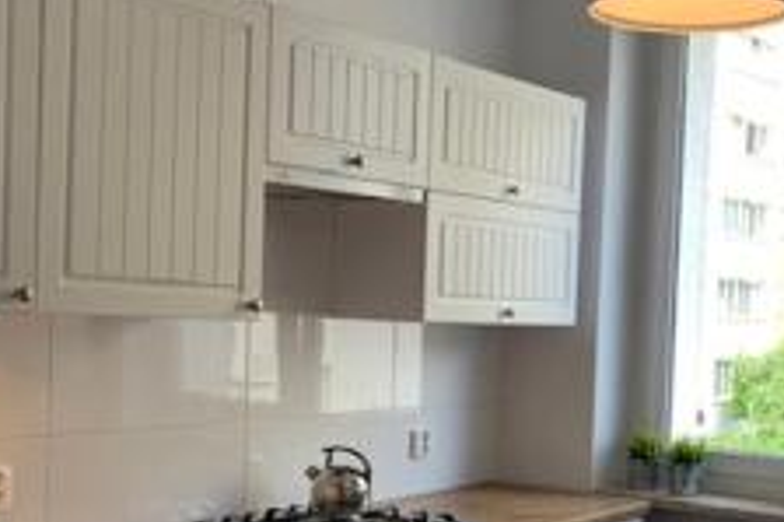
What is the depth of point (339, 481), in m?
3.351
